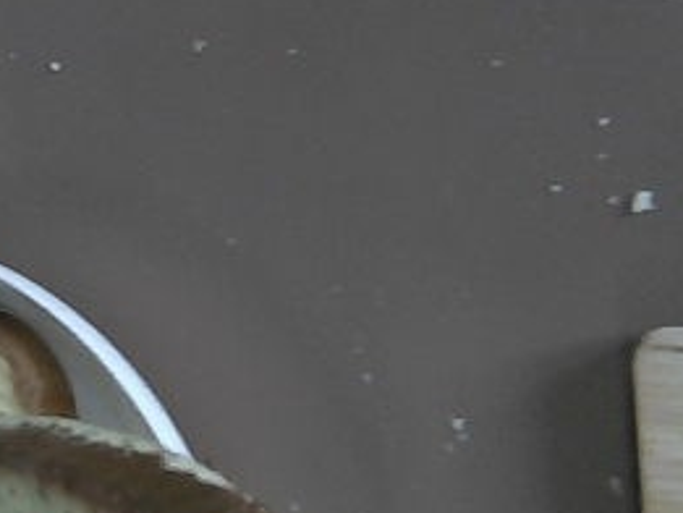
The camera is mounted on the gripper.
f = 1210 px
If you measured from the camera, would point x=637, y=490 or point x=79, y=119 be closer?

Point x=637, y=490.

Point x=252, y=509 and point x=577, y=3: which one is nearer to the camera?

Point x=252, y=509.

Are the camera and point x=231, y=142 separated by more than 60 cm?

No.

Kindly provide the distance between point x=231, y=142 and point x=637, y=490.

About 12.3 cm.

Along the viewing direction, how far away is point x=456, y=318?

About 28.4 cm.

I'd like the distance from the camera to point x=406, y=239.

About 28.6 cm.

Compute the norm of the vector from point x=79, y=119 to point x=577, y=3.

About 13.0 cm.

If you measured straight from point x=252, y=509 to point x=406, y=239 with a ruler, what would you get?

About 13.5 cm.

